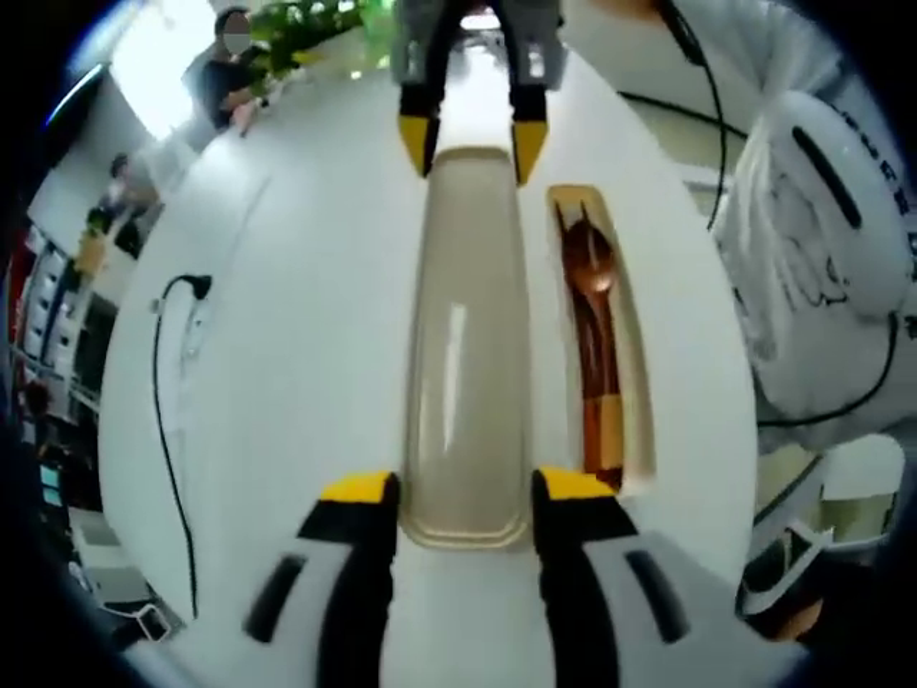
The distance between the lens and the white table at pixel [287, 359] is 9 inches.
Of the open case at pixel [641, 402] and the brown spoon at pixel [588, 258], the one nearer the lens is the open case.
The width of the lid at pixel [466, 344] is 2 inches.
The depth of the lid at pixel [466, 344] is 5 inches.
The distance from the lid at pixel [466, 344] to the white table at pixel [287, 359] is 7 inches.
